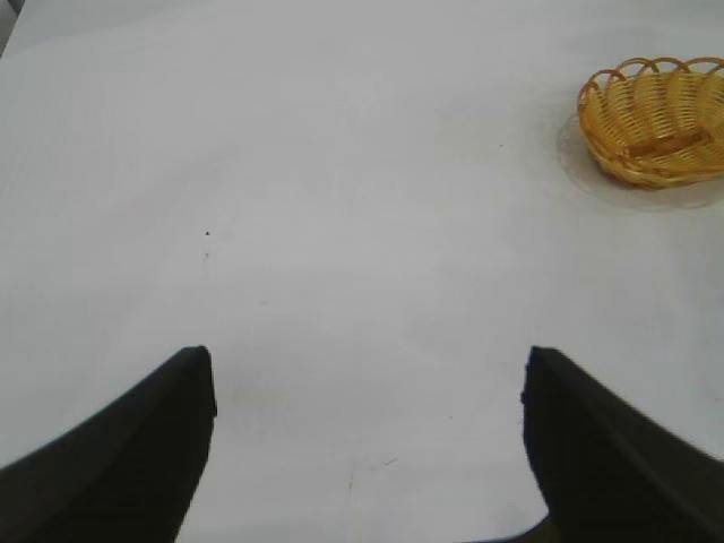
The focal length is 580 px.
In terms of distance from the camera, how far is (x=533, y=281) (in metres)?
0.407

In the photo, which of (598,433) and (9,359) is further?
(9,359)

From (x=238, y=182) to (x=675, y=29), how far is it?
1.462 ft

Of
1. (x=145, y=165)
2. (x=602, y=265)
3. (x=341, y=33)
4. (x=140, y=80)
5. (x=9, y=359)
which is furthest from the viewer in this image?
(x=341, y=33)

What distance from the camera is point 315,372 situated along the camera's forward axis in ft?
1.205

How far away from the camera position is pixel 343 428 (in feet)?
1.142

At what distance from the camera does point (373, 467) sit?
1.101 feet

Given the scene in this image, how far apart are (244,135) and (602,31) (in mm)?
360

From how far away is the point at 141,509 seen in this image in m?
0.090

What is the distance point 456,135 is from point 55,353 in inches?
13.26

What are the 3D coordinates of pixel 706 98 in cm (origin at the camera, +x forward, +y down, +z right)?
(47.0, -12.6, 26.9)

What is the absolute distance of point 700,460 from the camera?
8.0cm

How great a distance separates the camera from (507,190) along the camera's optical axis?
45.5cm

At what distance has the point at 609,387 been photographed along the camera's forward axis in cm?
36.1

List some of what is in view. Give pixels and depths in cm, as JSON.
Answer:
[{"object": "basket", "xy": [661, 120], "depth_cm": 46.9}]

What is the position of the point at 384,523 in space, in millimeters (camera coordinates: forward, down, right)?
(319, 145, 8)

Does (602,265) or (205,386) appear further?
(602,265)

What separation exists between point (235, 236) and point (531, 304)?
0.214 m
